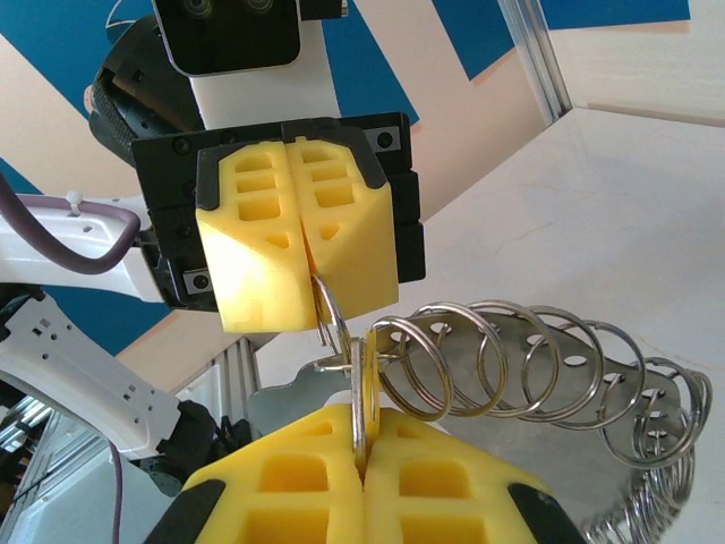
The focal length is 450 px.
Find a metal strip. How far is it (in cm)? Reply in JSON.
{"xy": [525, 17], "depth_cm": 72.4}
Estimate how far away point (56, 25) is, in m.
0.57
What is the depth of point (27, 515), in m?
0.81
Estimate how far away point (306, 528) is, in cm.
5.9
